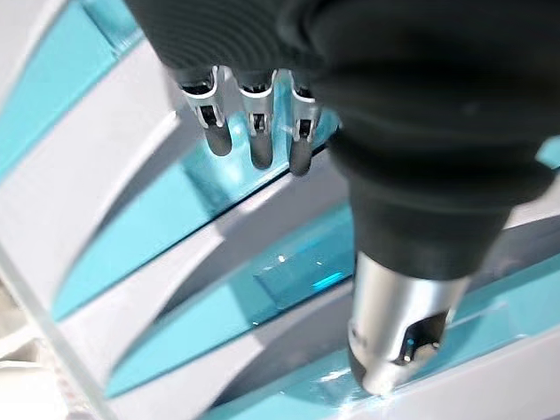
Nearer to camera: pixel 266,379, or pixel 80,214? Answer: pixel 266,379
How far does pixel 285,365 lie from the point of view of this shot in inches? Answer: roughly 6.0 inches
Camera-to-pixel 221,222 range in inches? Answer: roughly 6.1 inches
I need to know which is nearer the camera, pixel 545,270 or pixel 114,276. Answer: pixel 545,270
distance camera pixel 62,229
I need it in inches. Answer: roughly 7.3 inches
